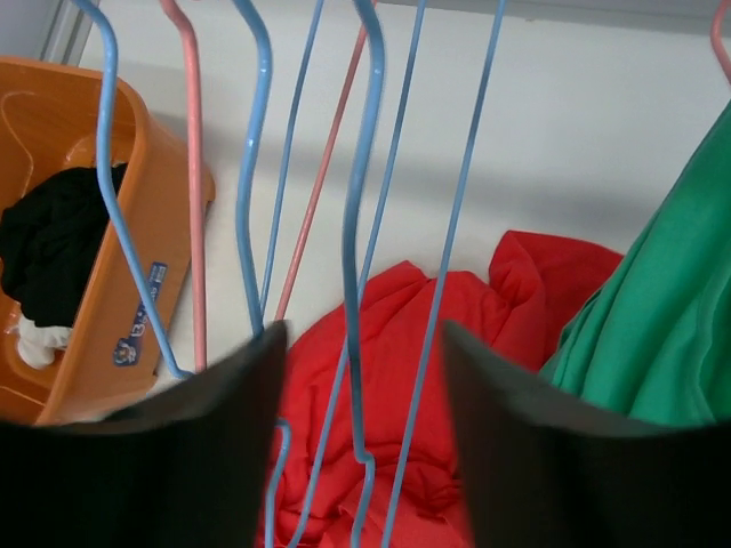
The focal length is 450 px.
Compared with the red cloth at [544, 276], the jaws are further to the left in the image.
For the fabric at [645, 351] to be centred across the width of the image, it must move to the left.
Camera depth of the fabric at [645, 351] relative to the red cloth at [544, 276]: closer.
